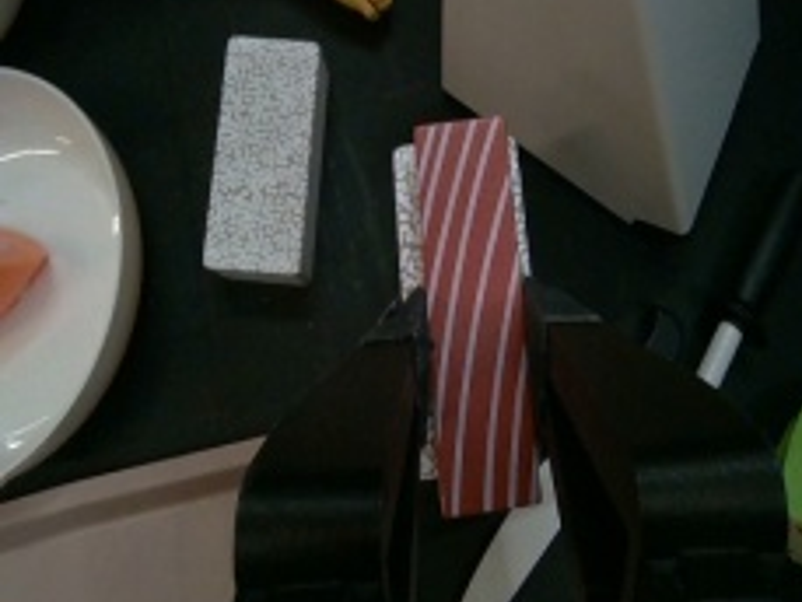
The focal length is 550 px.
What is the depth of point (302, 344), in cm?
18.9
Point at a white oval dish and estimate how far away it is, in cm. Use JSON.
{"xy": [64, 183], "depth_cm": 19.1}
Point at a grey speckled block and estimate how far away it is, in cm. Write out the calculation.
Pixel: (264, 204)
Endpoints: (213, 154), (318, 164)
Span in pixels = sqrt((318 - 213)^2 + (164 - 154)^2) = 105 px
True span ≈ 3.4 cm
Depth = focal length * true span / span in pixels = 550 * 3.4 / 105 = 17.8 cm
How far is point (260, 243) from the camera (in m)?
0.18
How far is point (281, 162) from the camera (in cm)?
18.6
